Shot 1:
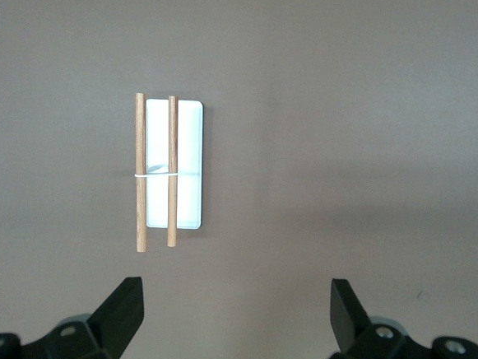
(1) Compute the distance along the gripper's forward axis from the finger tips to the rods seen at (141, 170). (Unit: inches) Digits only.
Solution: 12.5
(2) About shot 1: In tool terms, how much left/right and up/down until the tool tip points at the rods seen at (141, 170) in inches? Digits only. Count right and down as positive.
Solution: (-6.4, -1.7)
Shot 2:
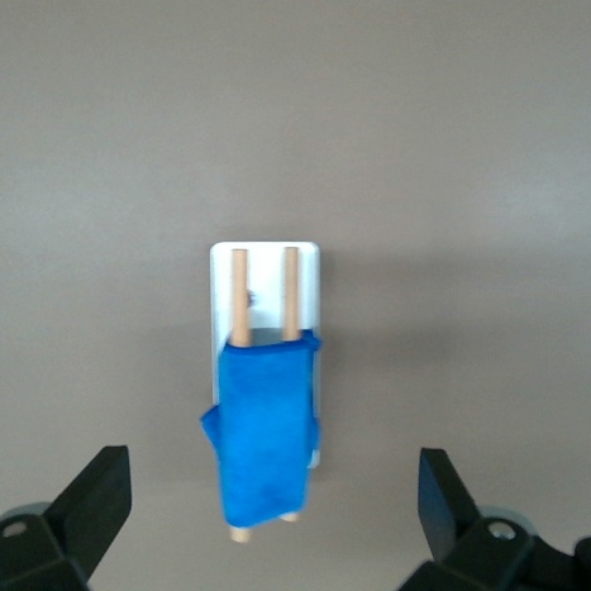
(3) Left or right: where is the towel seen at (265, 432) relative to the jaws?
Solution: left
